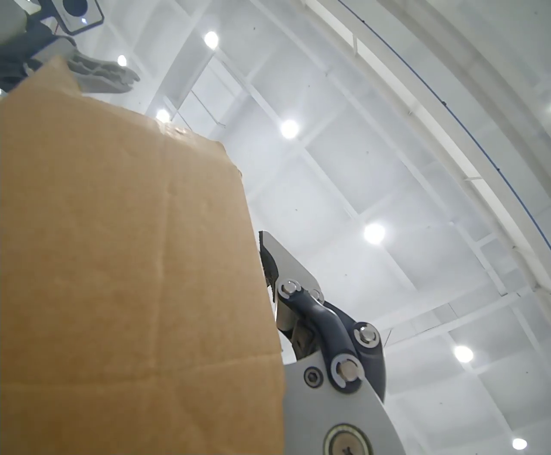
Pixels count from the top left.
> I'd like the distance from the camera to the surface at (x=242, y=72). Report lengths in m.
approximately 6.58m
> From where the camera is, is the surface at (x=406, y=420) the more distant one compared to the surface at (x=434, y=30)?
yes
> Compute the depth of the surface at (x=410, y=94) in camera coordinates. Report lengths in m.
approximately 3.87m
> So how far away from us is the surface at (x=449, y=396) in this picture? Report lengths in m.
approximately 4.96m
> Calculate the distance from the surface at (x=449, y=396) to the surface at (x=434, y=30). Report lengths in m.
approximately 8.73m
